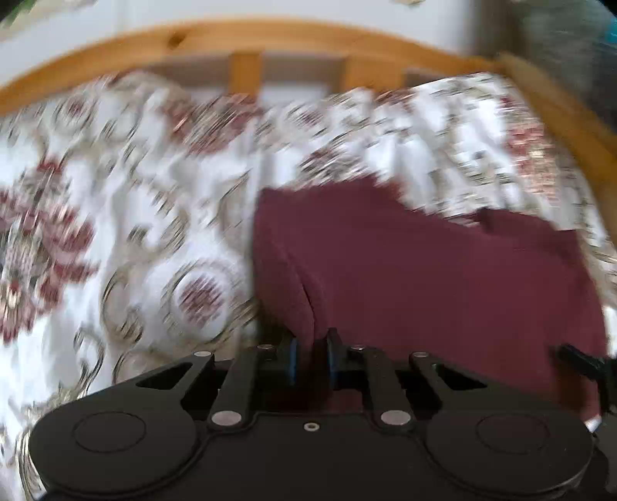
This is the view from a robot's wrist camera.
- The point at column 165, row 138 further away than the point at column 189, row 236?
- Yes.
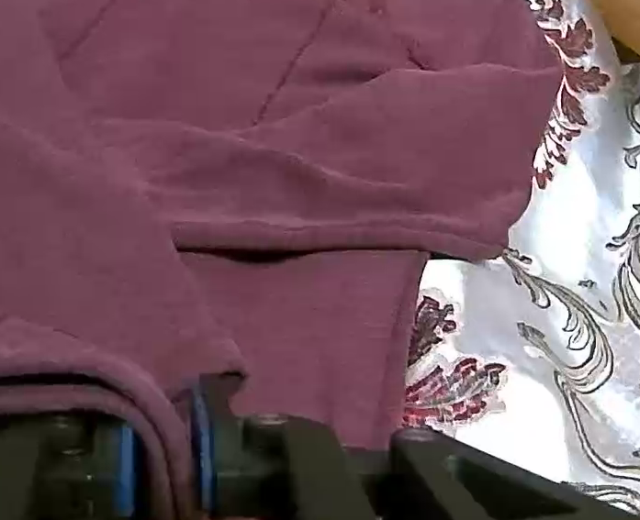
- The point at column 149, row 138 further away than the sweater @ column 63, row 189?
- Yes.
